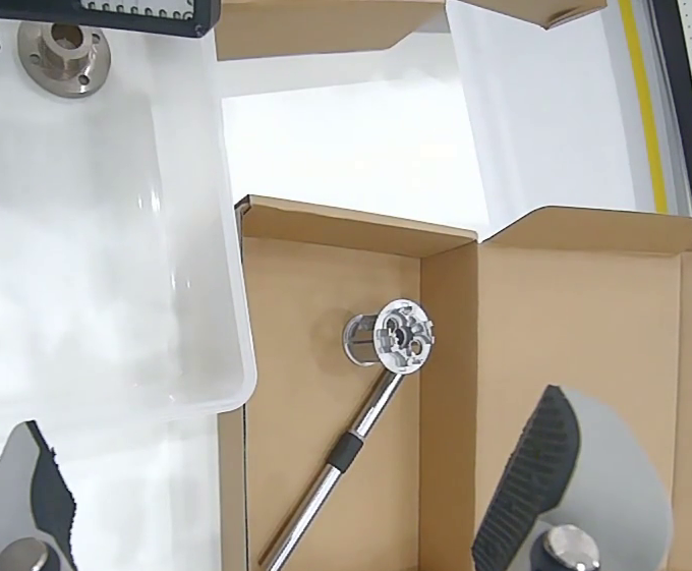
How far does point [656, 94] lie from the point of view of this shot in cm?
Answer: 199.6
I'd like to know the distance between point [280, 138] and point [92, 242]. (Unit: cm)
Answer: 17.0
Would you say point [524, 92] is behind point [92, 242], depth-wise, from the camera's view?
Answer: Yes.
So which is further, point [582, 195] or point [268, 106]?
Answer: point [582, 195]
